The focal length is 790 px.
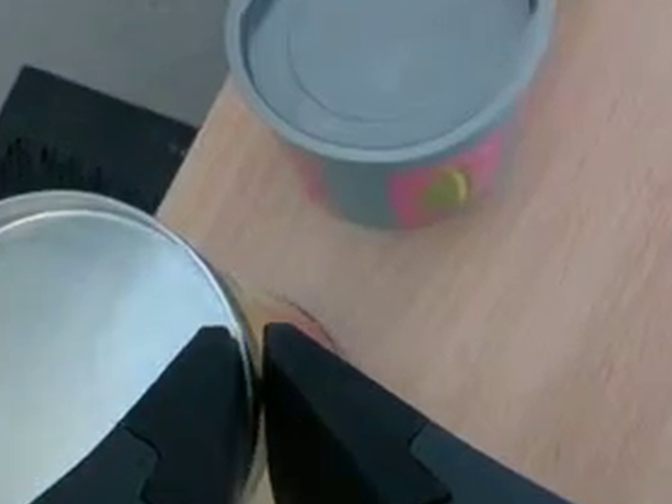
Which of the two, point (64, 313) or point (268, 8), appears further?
point (268, 8)

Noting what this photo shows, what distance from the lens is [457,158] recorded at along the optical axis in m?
0.161

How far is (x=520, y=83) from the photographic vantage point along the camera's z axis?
15.4 cm

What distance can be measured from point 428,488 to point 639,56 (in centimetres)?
17.0

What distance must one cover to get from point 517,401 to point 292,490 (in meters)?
0.116

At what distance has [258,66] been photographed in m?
0.163

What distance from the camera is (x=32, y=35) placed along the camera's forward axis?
4.150 feet

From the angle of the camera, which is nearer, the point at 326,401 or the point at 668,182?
the point at 326,401

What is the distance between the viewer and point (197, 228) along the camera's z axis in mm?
212

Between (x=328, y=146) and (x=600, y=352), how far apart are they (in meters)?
0.086

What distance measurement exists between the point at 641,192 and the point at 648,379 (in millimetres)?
43

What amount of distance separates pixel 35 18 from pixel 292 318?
4.117ft

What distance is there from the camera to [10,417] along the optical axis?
0.118m

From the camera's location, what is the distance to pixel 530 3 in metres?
0.158

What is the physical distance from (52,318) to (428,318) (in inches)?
4.17

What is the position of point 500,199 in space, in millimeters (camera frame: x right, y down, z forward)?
(39, -13, 206)

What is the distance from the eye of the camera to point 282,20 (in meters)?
0.163

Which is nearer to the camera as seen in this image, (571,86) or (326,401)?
(326,401)

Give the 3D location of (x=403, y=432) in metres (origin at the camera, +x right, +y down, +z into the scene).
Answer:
(0.006, 0.017, 0.076)

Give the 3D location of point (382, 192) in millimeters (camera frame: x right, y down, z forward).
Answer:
(9, -13, 169)

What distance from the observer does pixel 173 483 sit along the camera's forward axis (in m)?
0.062

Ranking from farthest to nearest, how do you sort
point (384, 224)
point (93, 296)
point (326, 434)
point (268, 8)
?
1. point (384, 224)
2. point (268, 8)
3. point (93, 296)
4. point (326, 434)

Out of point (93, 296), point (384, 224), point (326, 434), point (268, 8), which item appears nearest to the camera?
point (326, 434)
